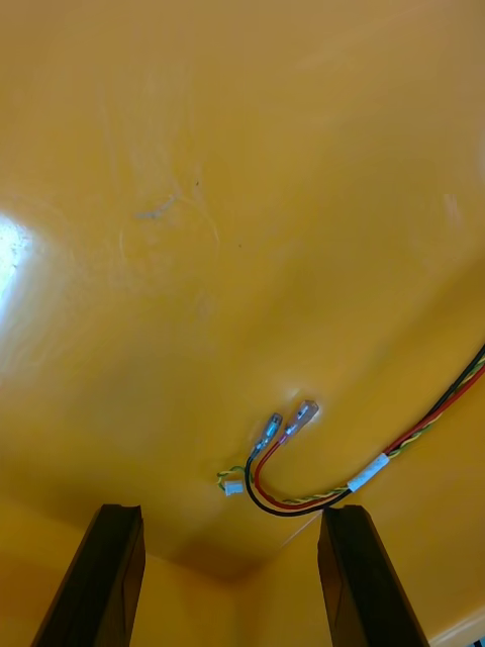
> What distance is the spot at 21,348 from the camera at?
1) 15 cm
2) 29 cm
3) 7 cm
1)
> Give me the depth of the spot at 39,362.
1) 52 cm
2) 28 cm
3) 96 cm
4) 15 cm
4)
> quick q: the spot at 36,154 under 20 cm from the cam?
1) Yes
2) No
1)
